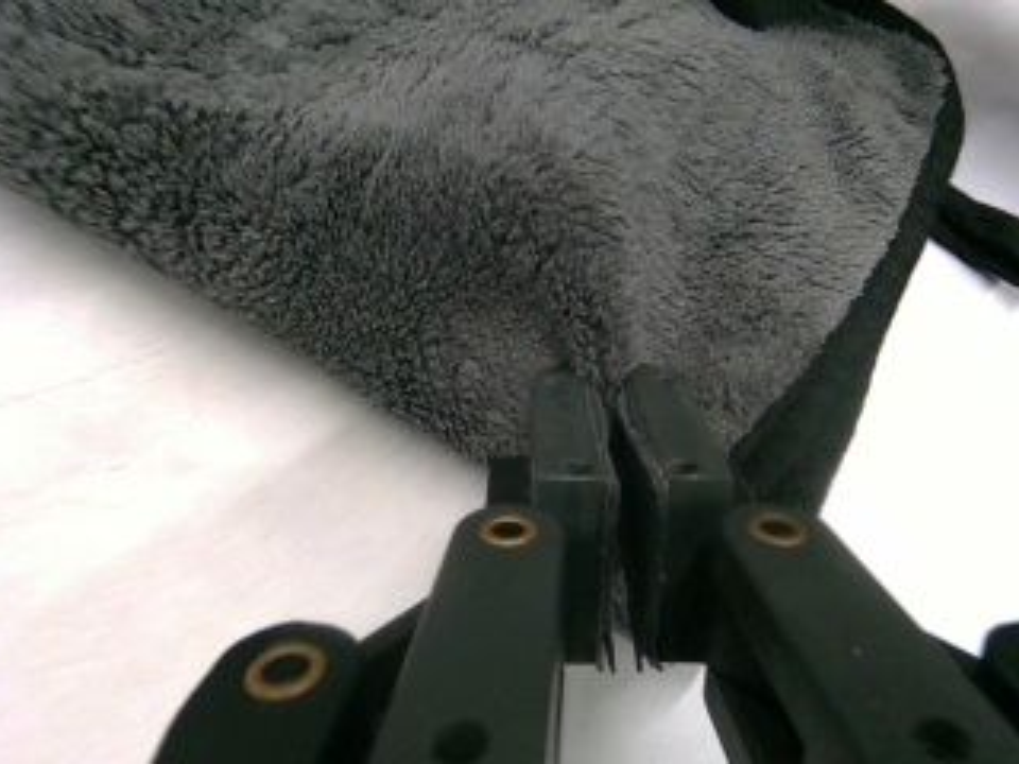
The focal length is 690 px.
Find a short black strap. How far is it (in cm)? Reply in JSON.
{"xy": [979, 230], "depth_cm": 17.1}
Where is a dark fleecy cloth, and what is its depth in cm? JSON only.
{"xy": [491, 189], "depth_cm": 10.3}
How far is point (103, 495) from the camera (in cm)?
10.5
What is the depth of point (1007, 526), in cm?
14.1
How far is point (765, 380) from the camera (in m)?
0.12
